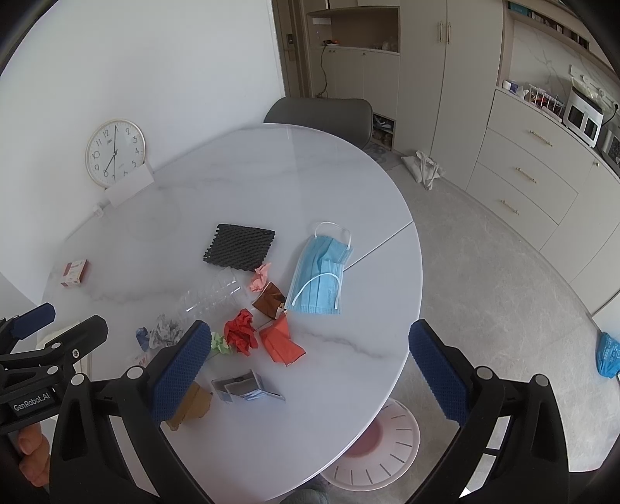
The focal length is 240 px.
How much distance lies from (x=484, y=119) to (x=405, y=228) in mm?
1436

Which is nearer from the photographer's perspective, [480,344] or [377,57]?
[480,344]

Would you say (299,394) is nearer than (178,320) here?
Yes

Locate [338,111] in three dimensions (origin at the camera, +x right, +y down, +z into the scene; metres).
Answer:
(0.110, -0.547, 0.786)

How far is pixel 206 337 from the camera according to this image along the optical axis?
107 mm

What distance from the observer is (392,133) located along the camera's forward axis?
1886 millimetres

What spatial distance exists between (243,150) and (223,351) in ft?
2.149

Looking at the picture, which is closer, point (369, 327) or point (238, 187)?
point (369, 327)

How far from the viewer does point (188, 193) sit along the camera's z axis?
0.626 meters

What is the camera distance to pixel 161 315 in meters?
0.345

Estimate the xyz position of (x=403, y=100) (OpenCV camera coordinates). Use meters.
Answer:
(0.771, -1.271, 1.550)

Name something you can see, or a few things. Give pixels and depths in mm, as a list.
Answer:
- box (246,388): 273 mm
- pink-white bin (376,446): 503 mm
- mask (322,275): 381 mm

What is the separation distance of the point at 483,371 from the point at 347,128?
88.8 cm

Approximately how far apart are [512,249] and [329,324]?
168.1cm

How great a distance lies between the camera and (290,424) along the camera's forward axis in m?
0.275

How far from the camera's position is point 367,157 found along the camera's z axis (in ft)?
2.108

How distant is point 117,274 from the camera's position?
0.469 metres

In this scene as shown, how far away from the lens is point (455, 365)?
70 millimetres
